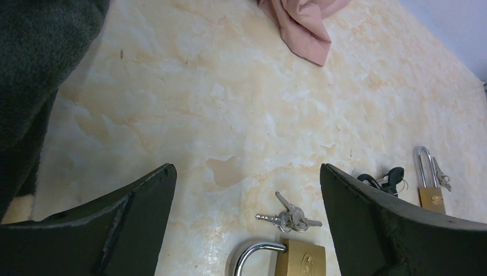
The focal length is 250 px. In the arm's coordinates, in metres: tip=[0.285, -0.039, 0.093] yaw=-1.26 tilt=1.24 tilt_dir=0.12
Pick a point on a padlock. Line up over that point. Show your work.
Padlock: pixel (301, 257)
Going straight down, the gripper lands at: (201, 185)
Gap right in the picture ≈ 0.100 m
Gap up in the picture ≈ -0.062 m
Picture right, in the arm's axes = (cos(yaw), sin(yaw)) = (cos(-1.26), sin(-1.26)) = (0.306, -0.952)
Picture up, in the arm's axes = (-sin(yaw), cos(yaw)) = (0.952, 0.306)
Move = gap right · picture right + gap up · picture up = 0.100 · (0.306, -0.952) + (-0.062) · (0.952, 0.306) = (-0.028, -0.114) m
Target = tip + move = (0.285, -0.039) + (-0.028, -0.114) = (0.257, -0.153) m
Distance to move = √((-0.028)² + (-0.114)²) = 0.117 m
Lined up to begin with (within 0.02 m)? 0.117 ≥ 0.02, so no
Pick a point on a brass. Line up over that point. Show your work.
Brass: pixel (430, 192)
Going straight down, the gripper lands at: (201, 185)
Gap right in the picture ≈ 0.382 m
Gap up in the picture ≈ 0.014 m, after correcting for the viewing angle (in raw pixels, the point is below the landing spot)
Picture right, in the arm's axes = (cos(yaw), sin(yaw)) = (cos(-1.26), sin(-1.26)) = (0.306, -0.952)
Picture up, in the arm's axes = (-sin(yaw), cos(yaw)) = (0.952, 0.306)
Move = gap right · picture right + gap up · picture up = 0.382 · (0.306, -0.952) + 0.014 · (0.952, 0.306) = (0.130, -0.359) m
Target = tip + move = (0.285, -0.039) + (0.130, -0.359) = (0.415, -0.398) m
Distance to move = √(0.130² + (-0.359)²) = 0.382 m
Lined up to begin with (within 0.02 m)? 0.382 ≥ 0.02, so no
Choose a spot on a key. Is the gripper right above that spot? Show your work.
Key: pixel (281, 221)
Going straight down, the gripper lands at: (201, 185)
Gap right in the picture ≈ 0.087 m
Gap up in the picture ≈ -0.029 m
Picture right, in the arm's axes = (cos(yaw), sin(yaw)) = (cos(-1.26), sin(-1.26)) = (0.306, -0.952)
Picture up, in the arm's axes = (-sin(yaw), cos(yaw)) = (0.952, 0.306)
Move = gap right · picture right + gap up · picture up = 0.087 · (0.306, -0.952) + (-0.029) · (0.952, 0.306) = (-0.001, -0.092) m
Target = tip + move = (0.285, -0.039) + (-0.001, -0.092) = (0.284, -0.131) m
Distance to move = √((-0.001)² + (-0.092)²) = 0.092 m
Lined up (within 0.02 m)? 0.092 ≥ 0.02, so no
